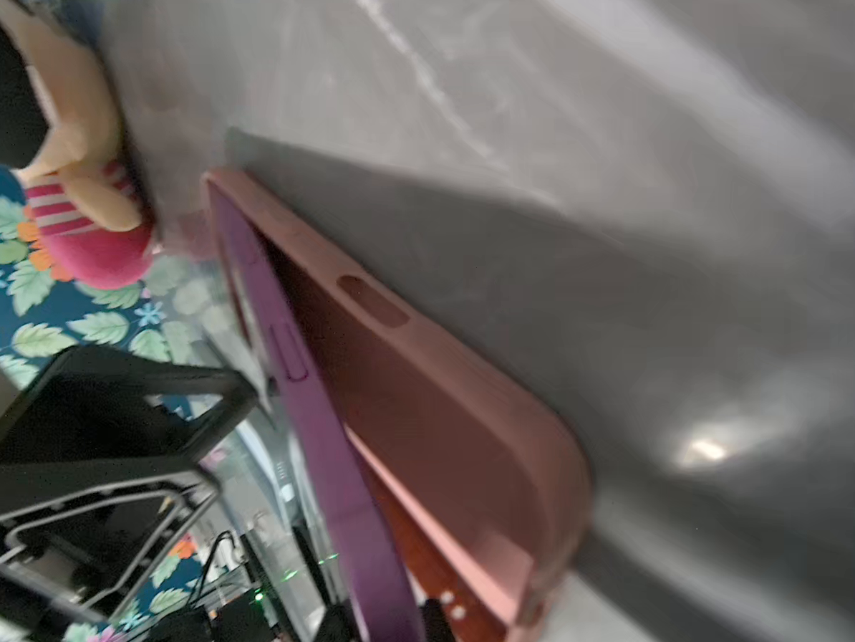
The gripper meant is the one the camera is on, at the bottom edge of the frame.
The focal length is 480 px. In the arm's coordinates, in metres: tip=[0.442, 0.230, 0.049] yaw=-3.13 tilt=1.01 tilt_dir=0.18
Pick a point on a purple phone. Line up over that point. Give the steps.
Purple phone: pixel (331, 456)
Where the gripper would land: (454, 566)
Error right in the image ≈ -0.010 m
Error up in the image ≈ 0.036 m
Image right, in the arm's axes = (cos(yaw), sin(yaw)) = (cos(-3.13), sin(-3.13)) = (-1.000, -0.012)
Image up, in the arm's axes = (-sin(yaw), cos(yaw)) = (0.012, -1.000)
Move = error right × image right + error up × image up = -0.010 × (-1.000, -0.012) + 0.036 × (0.012, -1.000) = (0.010, -0.036) m
Target = tip + move = (0.442, 0.230) + (0.010, -0.036) = (0.452, 0.194) m
Length of the move = √(0.010² + (-0.036)²) = 0.037 m
Lined up before moving (within 0.02 m)? 0.037 ≥ 0.02, so no
